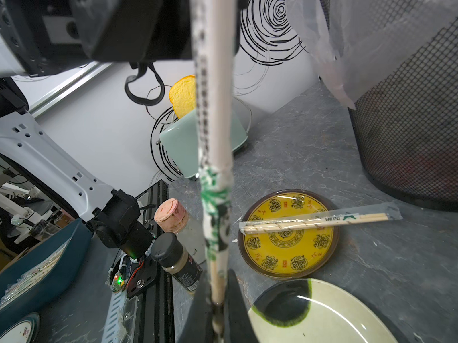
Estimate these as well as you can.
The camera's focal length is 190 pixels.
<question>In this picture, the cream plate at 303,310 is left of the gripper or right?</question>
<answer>Relative to my fingers, the cream plate at 303,310 is on my right.</answer>
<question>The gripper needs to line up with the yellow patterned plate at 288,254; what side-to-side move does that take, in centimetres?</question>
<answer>Relative to the jaws, the side-to-side position of the yellow patterned plate at 288,254 is 10.0 cm right.</answer>
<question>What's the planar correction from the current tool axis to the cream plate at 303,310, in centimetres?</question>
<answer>In the gripper's own frame, pointing the fingers straight at the cream plate at 303,310 calls for a shift of 9.7 cm right and 14.2 cm down.</answer>
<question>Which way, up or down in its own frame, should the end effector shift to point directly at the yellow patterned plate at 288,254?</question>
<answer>To aim directly at the yellow patterned plate at 288,254, the end effector must shift, in its own frame, down.</answer>
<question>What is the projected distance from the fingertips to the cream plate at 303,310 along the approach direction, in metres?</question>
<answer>Counting only the direction the gripper points, the cream plate at 303,310 is ahead of the jaw tips by 0.067 m.</answer>
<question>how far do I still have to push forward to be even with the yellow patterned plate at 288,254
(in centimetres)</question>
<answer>The approach depth from the fingertips to the yellow patterned plate at 288,254 is about 13.4 cm.</answer>
